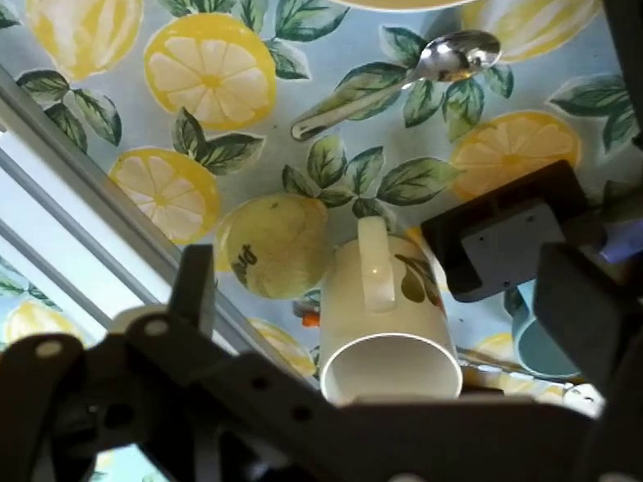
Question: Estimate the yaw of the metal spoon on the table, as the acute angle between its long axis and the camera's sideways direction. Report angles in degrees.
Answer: 32 deg

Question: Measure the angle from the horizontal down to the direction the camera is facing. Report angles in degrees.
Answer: 54 deg

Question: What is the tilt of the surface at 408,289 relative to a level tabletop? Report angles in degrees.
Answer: 89 deg

